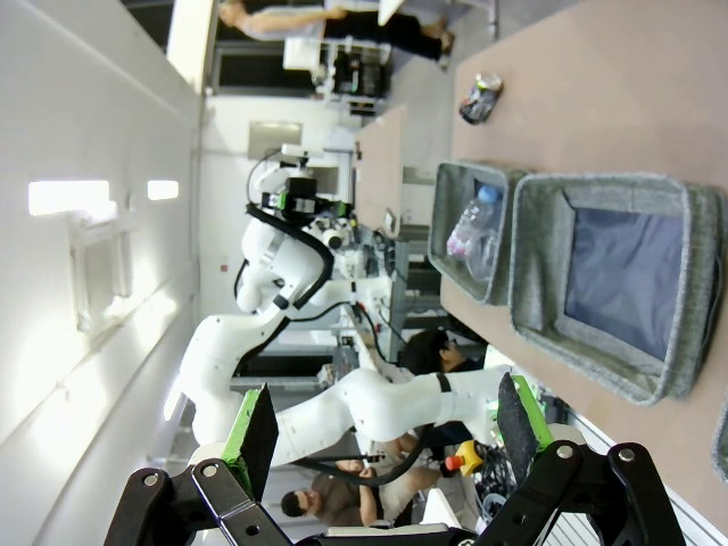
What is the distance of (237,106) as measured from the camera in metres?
5.34

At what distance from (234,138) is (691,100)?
577.9 centimetres

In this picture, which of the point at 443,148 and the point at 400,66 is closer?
the point at 443,148

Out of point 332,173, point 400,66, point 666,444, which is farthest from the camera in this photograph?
point 332,173

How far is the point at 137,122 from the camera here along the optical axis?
3.01 m

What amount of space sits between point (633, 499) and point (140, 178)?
3863 millimetres

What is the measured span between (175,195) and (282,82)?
7.773ft

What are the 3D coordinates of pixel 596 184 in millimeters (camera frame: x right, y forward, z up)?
(288, 444, 121)

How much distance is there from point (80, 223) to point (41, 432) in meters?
1.29

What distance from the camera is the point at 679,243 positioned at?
35.0 cm

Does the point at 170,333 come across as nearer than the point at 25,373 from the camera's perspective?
No

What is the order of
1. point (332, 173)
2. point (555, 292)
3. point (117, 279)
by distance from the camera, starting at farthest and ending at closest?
point (332, 173) → point (117, 279) → point (555, 292)

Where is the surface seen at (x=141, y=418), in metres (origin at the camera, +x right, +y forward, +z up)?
(-1.942, 3.172, -1.182)

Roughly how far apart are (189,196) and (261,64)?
2.24 m

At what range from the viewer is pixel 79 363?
213.3cm

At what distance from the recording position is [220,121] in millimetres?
5310

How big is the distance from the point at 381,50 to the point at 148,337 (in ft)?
13.33

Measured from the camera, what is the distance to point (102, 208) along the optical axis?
8.185 feet

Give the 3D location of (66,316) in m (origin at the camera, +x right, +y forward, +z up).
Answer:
(-1.751, 2.018, -0.195)

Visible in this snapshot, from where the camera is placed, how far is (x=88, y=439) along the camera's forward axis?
7.016 feet

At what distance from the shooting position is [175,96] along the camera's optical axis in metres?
4.00

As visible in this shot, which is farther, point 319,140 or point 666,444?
point 319,140

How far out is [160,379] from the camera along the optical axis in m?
3.76
